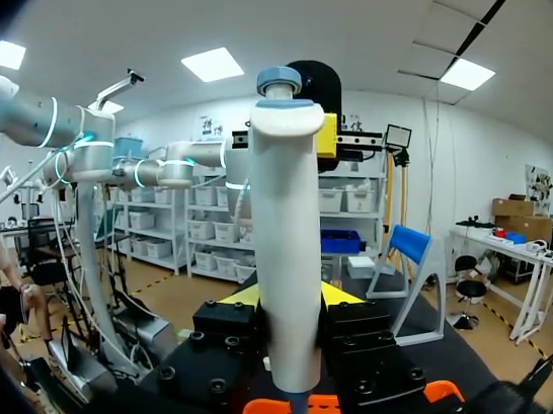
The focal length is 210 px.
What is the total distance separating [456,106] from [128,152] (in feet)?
17.785

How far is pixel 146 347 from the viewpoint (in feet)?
2.796

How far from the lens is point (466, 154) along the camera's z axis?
2.151 metres

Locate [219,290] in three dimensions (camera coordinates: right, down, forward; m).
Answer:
(-0.678, 0.961, 2.300)

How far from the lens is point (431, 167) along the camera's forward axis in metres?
2.311

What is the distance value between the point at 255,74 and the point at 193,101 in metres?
1.328

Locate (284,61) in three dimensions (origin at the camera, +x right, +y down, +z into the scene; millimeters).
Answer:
(55, -1659, 2028)

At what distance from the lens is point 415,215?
2.391 meters

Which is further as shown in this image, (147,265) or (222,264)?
(147,265)

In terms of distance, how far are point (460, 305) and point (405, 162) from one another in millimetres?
1738

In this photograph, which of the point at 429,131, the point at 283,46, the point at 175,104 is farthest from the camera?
the point at 175,104

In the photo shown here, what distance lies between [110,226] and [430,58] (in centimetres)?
345.2

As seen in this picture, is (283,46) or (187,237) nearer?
(283,46)

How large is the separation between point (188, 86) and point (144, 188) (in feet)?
5.517

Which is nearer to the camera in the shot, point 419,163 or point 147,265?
point 419,163

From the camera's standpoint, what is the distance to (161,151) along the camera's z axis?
9.143 ft

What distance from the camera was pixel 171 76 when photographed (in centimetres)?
219.6

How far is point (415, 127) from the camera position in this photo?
2.347 metres

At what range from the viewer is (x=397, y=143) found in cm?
177.4

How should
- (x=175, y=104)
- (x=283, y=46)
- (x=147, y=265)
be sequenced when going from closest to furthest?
(x=283, y=46), (x=147, y=265), (x=175, y=104)

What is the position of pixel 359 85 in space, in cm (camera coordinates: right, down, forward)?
(107.8, -163.7, 237.7)

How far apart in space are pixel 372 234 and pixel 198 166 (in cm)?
237.3

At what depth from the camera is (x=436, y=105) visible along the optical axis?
2.235 m
